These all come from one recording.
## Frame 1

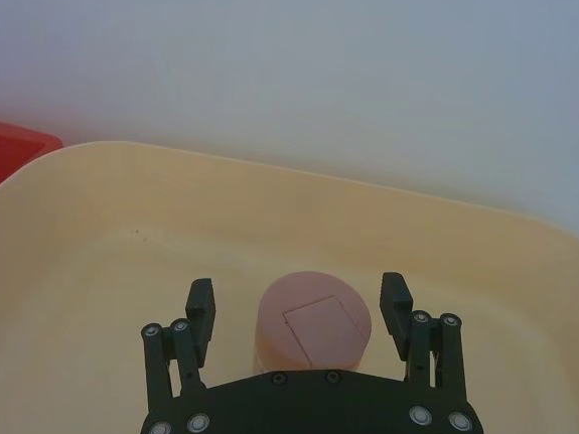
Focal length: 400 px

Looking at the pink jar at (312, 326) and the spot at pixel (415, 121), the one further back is the spot at pixel (415, 121).
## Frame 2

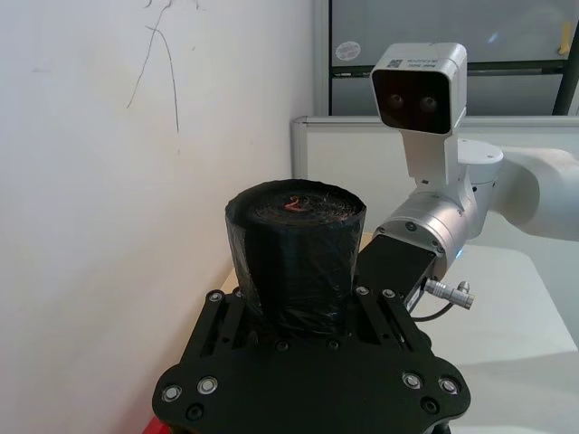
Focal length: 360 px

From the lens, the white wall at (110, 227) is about 0.33 m away.
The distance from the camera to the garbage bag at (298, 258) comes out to 0.12 m.
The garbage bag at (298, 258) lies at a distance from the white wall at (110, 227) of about 0.27 m.
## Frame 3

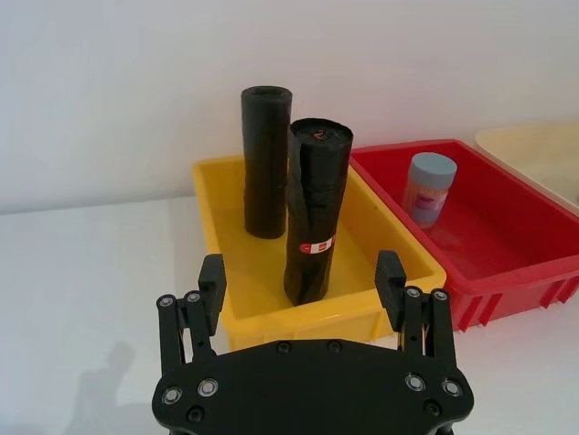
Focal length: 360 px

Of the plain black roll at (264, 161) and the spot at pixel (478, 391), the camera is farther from the plain black roll at (264, 161).
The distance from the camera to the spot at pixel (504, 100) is 0.53 m.
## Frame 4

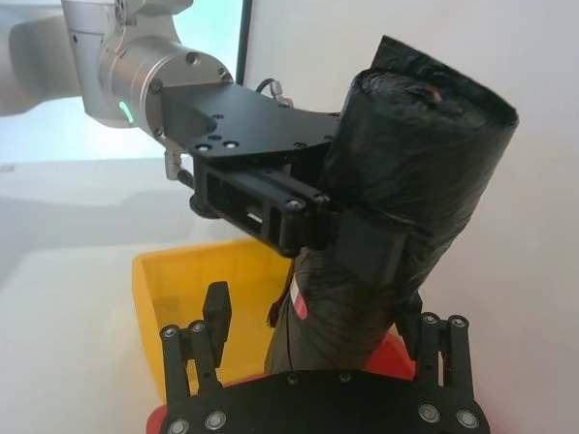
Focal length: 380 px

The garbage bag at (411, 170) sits 0.10 m from the camera.
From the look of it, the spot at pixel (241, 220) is 0.13 m from the camera.
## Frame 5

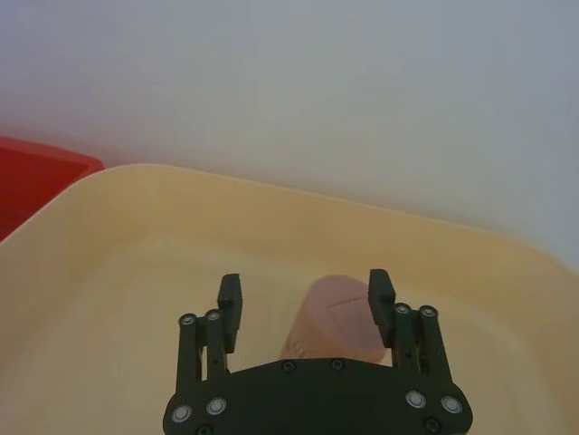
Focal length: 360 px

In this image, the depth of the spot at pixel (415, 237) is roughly 0.25 m.
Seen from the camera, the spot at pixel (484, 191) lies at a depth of 0.25 m.
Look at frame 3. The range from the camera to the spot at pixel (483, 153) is 0.47 m.
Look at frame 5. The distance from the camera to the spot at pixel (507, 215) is 0.25 m.
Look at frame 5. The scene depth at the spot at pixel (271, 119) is 0.26 m.
